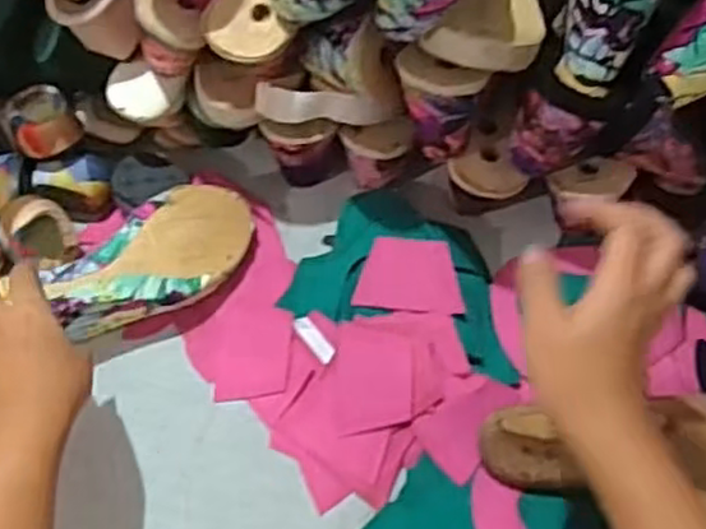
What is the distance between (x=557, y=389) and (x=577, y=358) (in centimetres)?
1.8

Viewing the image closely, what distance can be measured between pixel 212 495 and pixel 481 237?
0.299 metres

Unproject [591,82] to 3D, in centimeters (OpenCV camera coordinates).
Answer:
(15.7, -12.1, 57.9)

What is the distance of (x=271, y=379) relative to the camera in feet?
2.072

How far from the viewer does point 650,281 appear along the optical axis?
0.450 meters

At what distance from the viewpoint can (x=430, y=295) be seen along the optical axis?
2.106 ft

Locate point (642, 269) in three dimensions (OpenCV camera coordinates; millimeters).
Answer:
(148, 2, 452)

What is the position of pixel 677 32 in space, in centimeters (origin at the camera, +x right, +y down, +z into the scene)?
(20.1, -14.5, 54.4)

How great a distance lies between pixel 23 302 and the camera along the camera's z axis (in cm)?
52.8

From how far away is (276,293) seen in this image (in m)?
0.659

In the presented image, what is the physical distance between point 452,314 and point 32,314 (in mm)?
293

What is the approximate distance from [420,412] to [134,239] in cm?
23.9

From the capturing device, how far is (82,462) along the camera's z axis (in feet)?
1.984

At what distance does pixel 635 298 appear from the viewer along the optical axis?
0.442 m

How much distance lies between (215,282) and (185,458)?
0.129m

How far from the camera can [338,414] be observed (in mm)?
620

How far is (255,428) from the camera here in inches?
24.43
